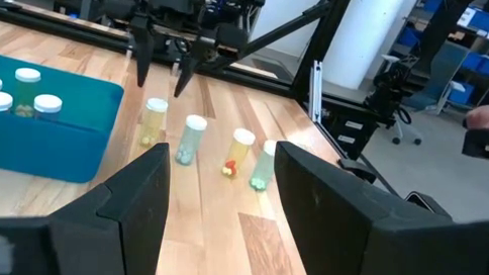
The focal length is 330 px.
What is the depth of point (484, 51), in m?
4.421
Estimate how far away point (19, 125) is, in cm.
29.8
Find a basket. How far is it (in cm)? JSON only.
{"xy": [12, 133], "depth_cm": 30.2}
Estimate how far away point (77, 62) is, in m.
0.627
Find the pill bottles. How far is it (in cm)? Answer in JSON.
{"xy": [193, 138], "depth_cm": 40.8}
